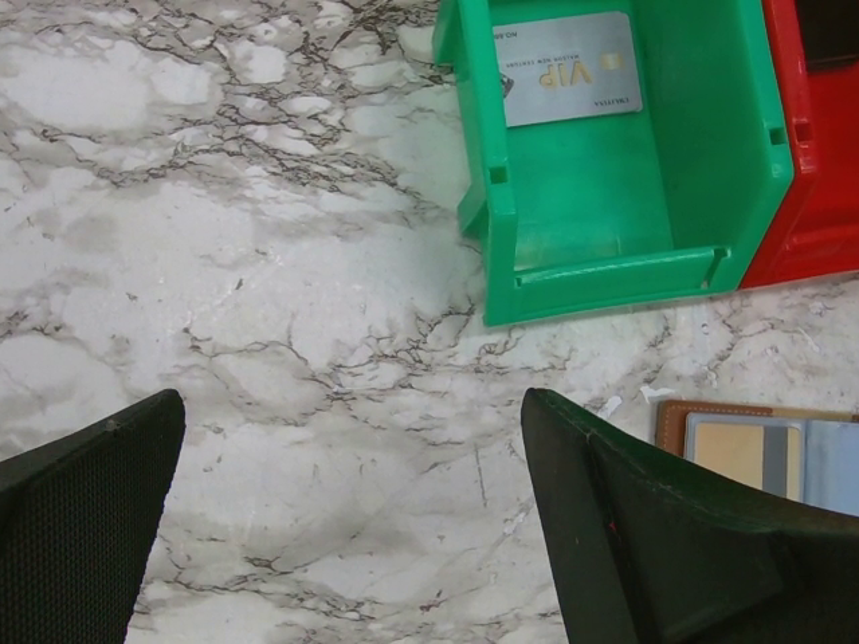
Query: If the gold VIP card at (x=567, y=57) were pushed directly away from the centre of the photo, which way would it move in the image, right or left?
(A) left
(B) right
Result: (B)
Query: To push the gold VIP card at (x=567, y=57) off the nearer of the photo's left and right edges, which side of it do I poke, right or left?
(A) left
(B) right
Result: (A)
